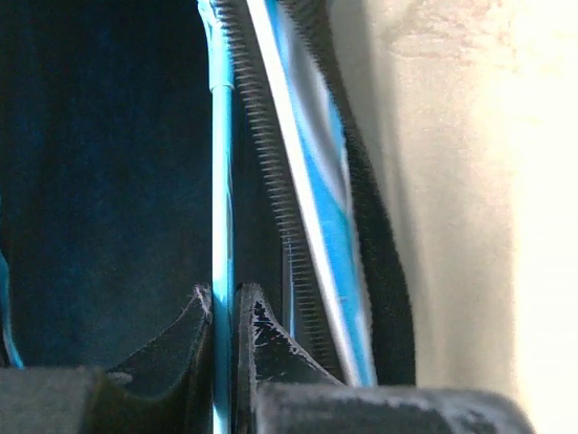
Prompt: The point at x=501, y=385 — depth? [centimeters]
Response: 23.3

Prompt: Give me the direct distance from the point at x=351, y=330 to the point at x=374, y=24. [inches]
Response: 6.7

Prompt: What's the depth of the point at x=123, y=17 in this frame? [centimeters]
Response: 19.4

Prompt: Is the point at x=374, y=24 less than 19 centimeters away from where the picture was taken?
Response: no

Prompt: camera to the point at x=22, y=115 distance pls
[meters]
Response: 0.170

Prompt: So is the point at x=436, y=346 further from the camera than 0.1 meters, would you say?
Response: yes

